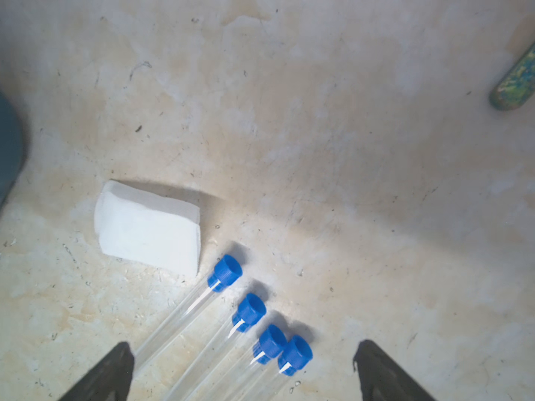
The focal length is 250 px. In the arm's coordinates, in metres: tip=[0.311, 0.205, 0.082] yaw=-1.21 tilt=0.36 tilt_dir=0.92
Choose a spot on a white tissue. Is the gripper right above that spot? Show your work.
White tissue: at (146, 225)
Where the gripper would land: (269, 269)
Gap right in the image ≈ -0.084 m
Gap up in the image ≈ 0.023 m
Image right, in the arm's axes = (cos(yaw), sin(yaw)) = (cos(-1.21), sin(-1.21)) = (0.353, -0.936)
Image up, in the arm's axes = (-sin(yaw), cos(yaw)) = (0.936, 0.353)
Move = gap right × image right + gap up × image up = -0.084 × (0.353, -0.936) + 0.023 × (0.936, 0.353) = (-0.008, 0.087) m
New position = tip + move = (0.311, 0.205) + (-0.008, 0.087) = (0.303, 0.292) m
Length of the move = √((-0.008)² + 0.087²) = 0.087 m
Lined up (within 0.02 m)? 0.087 ≥ 0.02, so no
